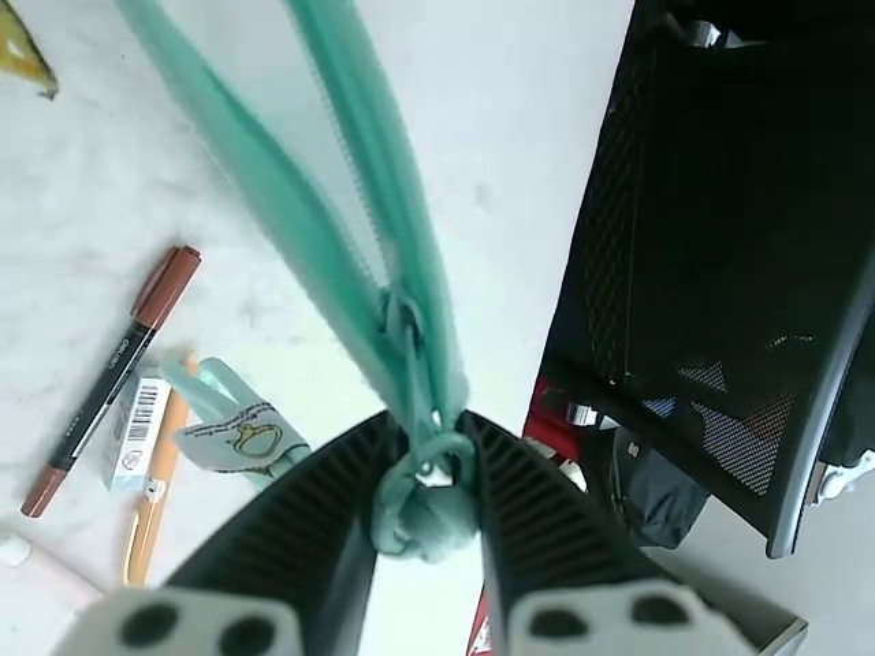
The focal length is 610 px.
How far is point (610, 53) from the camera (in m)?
0.431
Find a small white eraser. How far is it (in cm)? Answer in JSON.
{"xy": [138, 432], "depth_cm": 29.4}
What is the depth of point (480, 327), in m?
0.445
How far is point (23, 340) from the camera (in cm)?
26.8
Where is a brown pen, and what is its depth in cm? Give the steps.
Position in the image: (116, 364)
Edge pixels: (22, 512), (189, 246)
Apparent size = √((189 - 22)² + (512 - 246)²) = 314 px
Real size ≈ 14.7 cm
Depth = focal length · real size / apparent size = 610 · 14.7 / 314 = 28.6 cm
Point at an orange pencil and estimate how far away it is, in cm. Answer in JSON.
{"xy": [149, 506], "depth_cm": 31.9}
